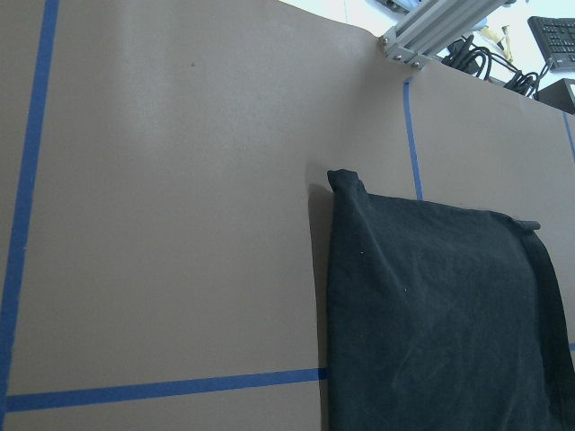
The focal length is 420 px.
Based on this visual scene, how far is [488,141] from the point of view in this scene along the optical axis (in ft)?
1.982

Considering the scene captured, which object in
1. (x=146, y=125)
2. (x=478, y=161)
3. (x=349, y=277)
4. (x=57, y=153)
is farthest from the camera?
(x=478, y=161)

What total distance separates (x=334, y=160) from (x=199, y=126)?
15.0 centimetres

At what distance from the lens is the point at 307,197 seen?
1.378 feet

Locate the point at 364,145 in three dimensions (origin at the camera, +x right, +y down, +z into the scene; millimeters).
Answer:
(87, -83, 479)

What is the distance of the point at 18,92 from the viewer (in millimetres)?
314

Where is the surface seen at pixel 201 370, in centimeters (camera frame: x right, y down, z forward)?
(-6.7, 11.8, 32.4)

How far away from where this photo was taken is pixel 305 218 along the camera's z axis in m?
0.412

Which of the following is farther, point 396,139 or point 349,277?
point 396,139

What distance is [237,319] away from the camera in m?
0.349

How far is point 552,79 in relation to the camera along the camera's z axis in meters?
0.996

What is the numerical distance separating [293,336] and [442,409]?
0.181 metres

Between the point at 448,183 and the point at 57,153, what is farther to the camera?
the point at 448,183

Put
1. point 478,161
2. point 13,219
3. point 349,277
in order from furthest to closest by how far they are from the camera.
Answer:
point 478,161 > point 349,277 > point 13,219

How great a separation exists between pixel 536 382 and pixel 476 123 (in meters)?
0.349

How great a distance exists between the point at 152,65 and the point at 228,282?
20.5 cm

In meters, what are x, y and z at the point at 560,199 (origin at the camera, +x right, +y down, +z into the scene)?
(0.431, -0.029, 0.659)

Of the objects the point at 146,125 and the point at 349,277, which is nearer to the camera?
the point at 146,125

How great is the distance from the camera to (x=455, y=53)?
73.7 cm

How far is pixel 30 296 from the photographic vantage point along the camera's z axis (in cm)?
28.3

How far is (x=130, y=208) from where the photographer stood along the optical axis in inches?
13.03

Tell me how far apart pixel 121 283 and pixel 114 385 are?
72 millimetres

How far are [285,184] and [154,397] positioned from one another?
0.712ft
